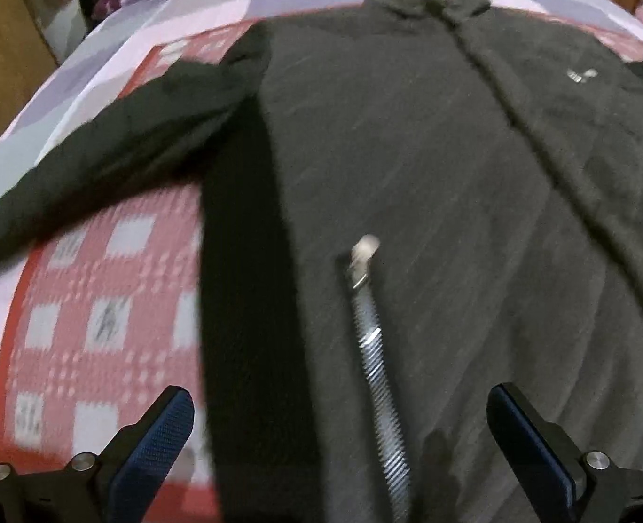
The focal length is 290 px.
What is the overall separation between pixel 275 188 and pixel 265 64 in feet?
0.52

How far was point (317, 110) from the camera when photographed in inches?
8.68

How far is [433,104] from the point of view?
21.6 centimetres

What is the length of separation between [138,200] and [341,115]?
191 millimetres

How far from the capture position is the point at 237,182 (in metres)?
0.21

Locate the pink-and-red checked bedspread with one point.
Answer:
(102,303)

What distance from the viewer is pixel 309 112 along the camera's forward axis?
221mm

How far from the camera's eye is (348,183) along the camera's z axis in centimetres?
18.8

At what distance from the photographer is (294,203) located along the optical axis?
0.615ft

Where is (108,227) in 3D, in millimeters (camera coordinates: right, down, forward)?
(-196, -33, 227)

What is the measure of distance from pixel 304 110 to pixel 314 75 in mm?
52

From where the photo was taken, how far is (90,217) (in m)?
0.24

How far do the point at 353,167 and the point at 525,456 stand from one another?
18.3 cm

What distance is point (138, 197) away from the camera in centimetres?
23.9

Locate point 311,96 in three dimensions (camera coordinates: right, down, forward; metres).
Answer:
(-0.010, -0.140, 0.228)
